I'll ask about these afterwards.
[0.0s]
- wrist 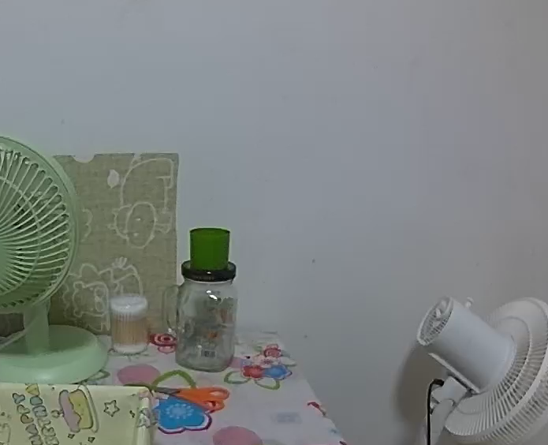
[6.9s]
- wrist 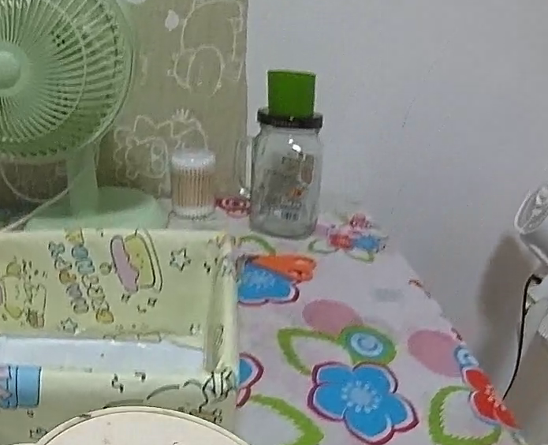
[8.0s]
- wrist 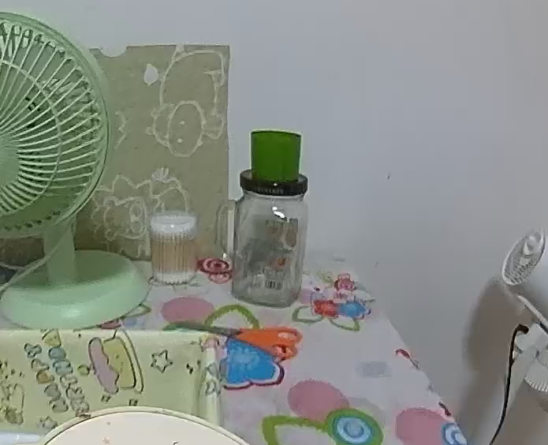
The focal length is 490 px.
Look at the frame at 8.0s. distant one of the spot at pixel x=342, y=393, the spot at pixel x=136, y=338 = spot at pixel x=342, y=393
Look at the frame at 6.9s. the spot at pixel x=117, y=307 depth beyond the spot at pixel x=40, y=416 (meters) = 0.145
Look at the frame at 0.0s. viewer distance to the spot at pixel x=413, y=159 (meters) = 0.848
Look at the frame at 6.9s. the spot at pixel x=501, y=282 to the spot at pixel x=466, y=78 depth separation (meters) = 0.156
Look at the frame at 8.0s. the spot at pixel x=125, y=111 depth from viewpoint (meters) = 0.587
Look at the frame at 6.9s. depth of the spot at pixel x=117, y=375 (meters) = 0.187
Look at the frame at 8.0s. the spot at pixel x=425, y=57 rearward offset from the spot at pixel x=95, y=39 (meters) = 0.103
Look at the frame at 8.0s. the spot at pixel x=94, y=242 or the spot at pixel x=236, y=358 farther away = spot at pixel x=94, y=242
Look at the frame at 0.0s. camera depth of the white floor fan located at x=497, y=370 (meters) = 0.728
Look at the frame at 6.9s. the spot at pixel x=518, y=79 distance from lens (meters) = 0.707
